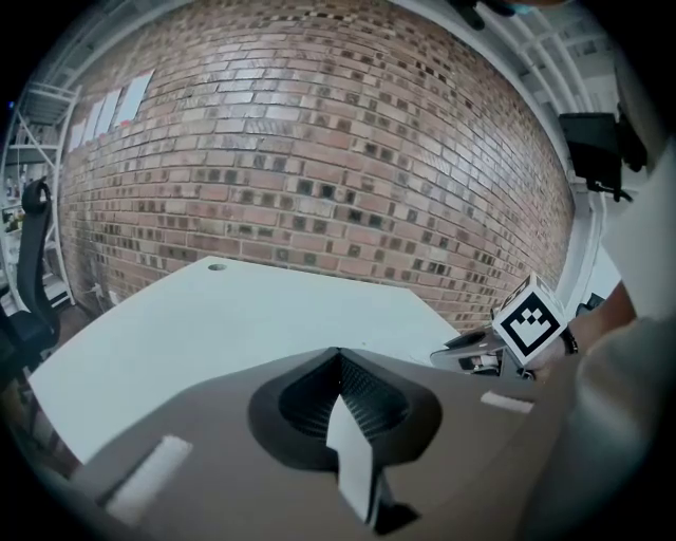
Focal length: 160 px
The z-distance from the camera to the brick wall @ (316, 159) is 45.6 centimetres.
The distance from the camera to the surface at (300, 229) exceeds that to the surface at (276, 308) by 20.3 centimetres.
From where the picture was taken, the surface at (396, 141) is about 46.0 centimetres away.
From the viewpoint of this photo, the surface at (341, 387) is 9.7 centimetres away.
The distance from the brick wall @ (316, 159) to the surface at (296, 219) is 21.2 centimetres.
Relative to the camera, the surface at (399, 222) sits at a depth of 56.2 centimetres.
